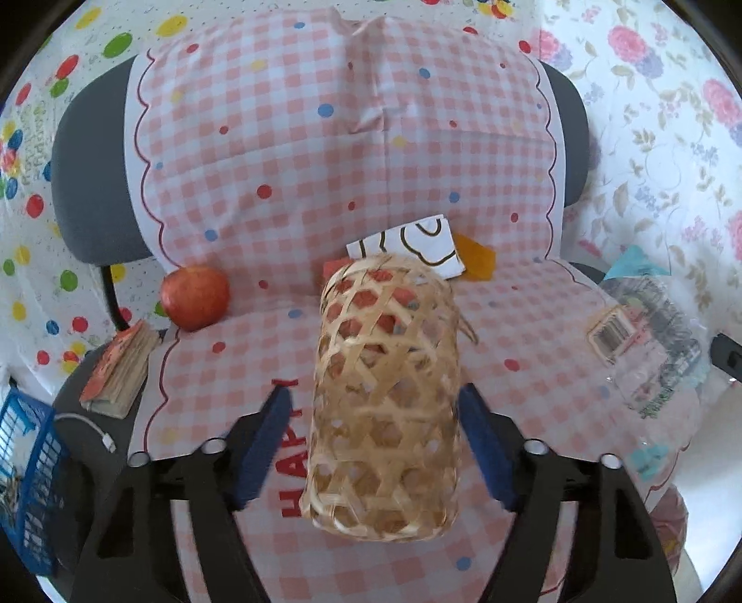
How wide does the woven bamboo basket at pixel 385,418 measure? A rough figure will do.

Approximately 6 cm

How far into the scene is the orange scrap at pixel 476,262, counting from the camera? A rough figure will do.

Approximately 35 cm

How far away from the viewer does the woven bamboo basket at pixel 385,418 sit? A rough figure will do.

Approximately 10 cm

How far back from the lens is the pink checked chair seat at pixel 232,371? A rough figure will do.

Approximately 22 cm

Tell which is farther away: the red apple at pixel 195,297 or the white patterned packet at pixel 413,246.

The white patterned packet

